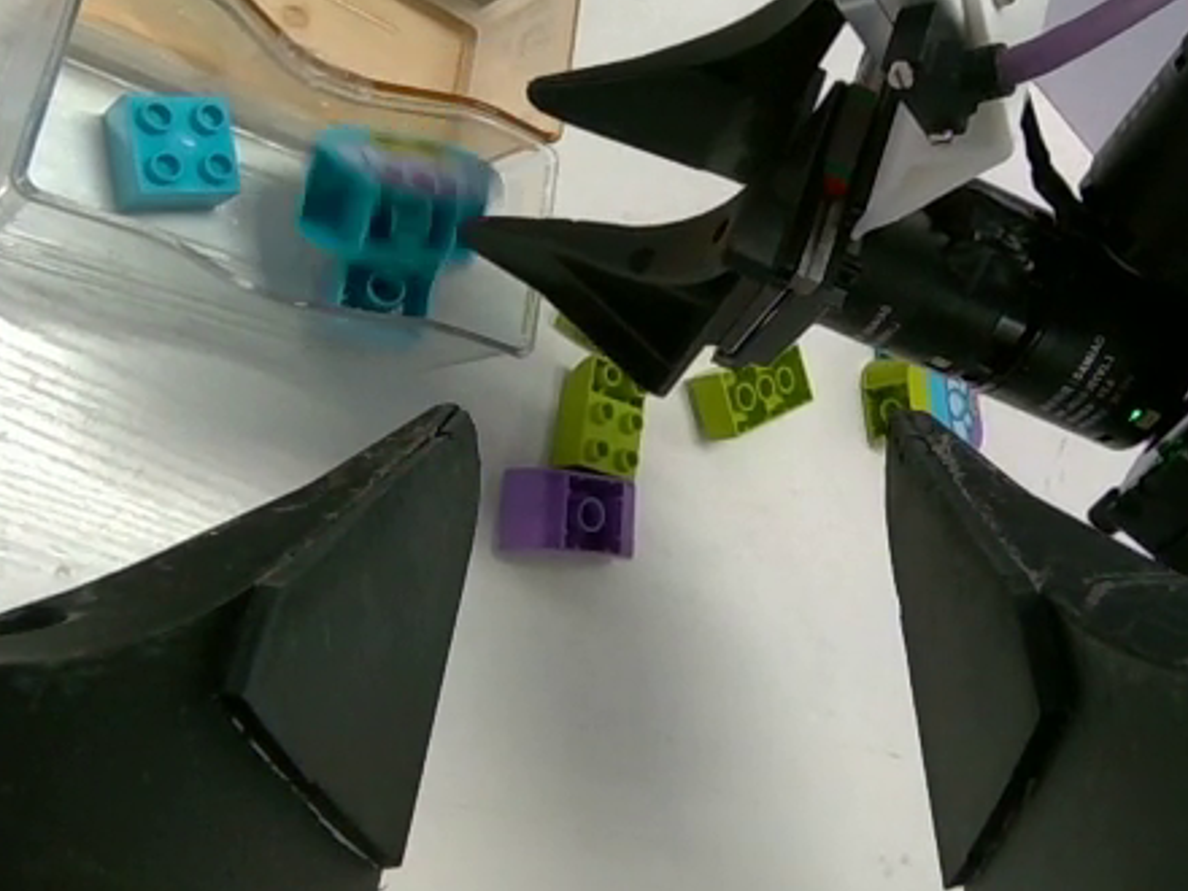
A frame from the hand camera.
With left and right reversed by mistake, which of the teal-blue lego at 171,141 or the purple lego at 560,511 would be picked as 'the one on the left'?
the purple lego
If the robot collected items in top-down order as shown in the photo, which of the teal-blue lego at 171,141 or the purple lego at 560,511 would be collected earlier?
the teal-blue lego
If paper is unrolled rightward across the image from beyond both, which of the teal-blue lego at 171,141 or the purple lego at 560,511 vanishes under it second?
the purple lego
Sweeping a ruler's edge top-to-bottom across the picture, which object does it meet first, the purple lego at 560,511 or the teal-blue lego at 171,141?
the teal-blue lego
